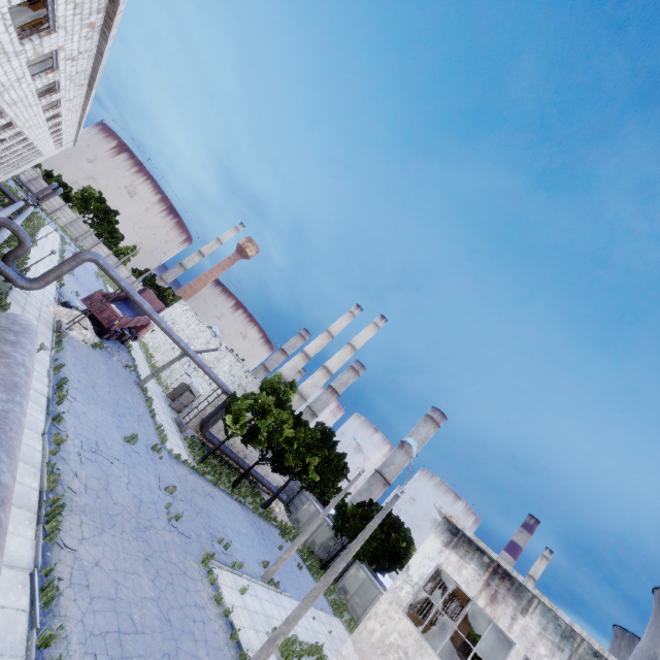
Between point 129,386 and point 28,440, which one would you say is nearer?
point 28,440

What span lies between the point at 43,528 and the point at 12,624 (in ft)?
9.60

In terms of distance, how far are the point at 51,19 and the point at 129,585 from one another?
1680 cm

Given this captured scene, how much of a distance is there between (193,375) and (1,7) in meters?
45.9

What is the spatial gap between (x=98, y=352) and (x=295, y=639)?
23886 mm

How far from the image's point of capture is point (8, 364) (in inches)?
131

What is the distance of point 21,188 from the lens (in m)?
59.3

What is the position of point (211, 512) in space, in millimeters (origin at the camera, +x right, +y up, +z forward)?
(-7648, -11790, 21375)

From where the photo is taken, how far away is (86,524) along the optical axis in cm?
1120

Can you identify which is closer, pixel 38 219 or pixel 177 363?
pixel 177 363

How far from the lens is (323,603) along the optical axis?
26672 millimetres

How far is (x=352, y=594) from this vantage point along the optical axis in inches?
1268

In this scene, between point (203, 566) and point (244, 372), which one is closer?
point (203, 566)

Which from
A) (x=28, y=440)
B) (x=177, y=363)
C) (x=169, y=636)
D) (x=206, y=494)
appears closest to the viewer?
(x=169, y=636)

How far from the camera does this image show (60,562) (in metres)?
9.27

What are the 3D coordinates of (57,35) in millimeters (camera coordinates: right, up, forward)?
(-8033, 8671, 9719)

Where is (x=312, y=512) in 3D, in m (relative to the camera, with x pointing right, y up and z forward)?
(-2.03, -21.72, 39.38)

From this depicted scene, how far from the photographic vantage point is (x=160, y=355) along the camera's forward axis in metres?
42.6

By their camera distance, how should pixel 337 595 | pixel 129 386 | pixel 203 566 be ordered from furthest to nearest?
pixel 337 595 > pixel 129 386 > pixel 203 566

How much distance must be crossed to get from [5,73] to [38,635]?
15674 millimetres

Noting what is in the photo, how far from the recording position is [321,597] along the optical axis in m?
27.5

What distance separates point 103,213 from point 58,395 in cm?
6828

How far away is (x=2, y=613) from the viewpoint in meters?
7.15
